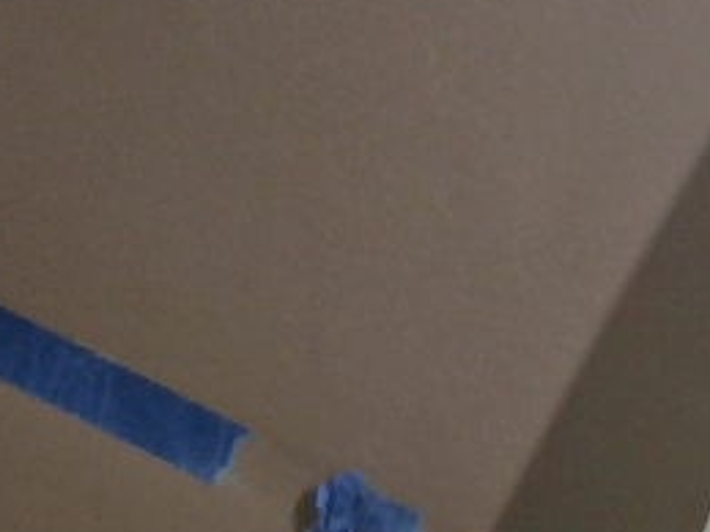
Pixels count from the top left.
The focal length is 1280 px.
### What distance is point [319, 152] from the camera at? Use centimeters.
Roughly 18.2 centimeters.

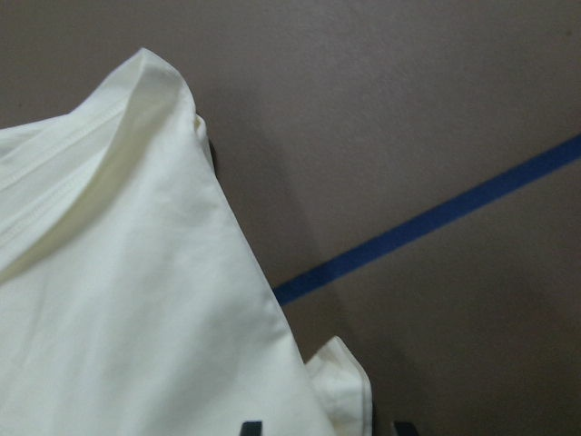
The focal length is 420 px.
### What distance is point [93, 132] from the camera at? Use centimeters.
Roughly 24.5 centimeters.

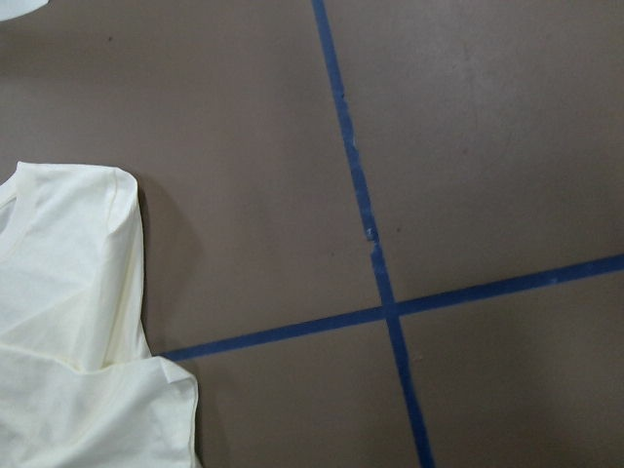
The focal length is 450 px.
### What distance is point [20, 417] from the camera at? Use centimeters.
Roughly 43.0 centimeters.

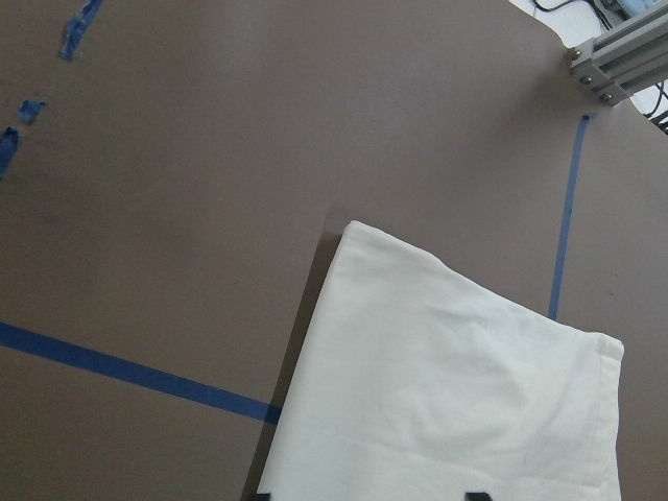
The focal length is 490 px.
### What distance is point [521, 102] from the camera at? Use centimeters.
Roughly 43.1 centimeters.

